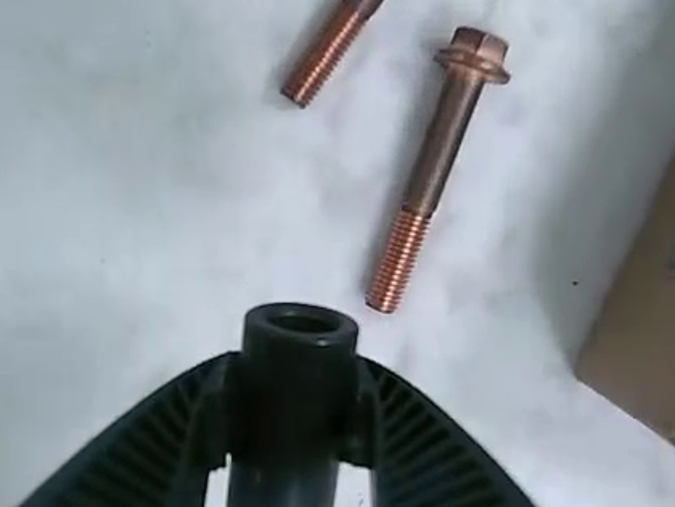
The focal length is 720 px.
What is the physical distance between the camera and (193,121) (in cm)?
18.9

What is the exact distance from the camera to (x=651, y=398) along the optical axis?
0.16 m

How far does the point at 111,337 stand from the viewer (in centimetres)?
19.1

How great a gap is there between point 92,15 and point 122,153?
0.118ft

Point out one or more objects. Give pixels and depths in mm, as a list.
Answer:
- upright black sleeve (294,435): 119 mm

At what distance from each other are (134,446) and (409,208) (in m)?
0.10

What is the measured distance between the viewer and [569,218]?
19.8 cm

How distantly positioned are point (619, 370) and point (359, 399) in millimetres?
86

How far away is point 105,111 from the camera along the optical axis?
188 mm

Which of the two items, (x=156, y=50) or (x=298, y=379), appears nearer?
(x=298, y=379)

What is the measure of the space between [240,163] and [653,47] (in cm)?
11.3

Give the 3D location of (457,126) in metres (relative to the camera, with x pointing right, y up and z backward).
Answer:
(0.030, 0.032, -0.184)

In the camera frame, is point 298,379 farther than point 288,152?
No

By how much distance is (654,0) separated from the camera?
0.641ft

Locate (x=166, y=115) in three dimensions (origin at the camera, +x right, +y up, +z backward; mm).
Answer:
(-45, 36, -189)

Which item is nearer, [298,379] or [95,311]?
[298,379]

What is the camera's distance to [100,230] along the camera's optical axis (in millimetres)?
189

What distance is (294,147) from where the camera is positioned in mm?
192
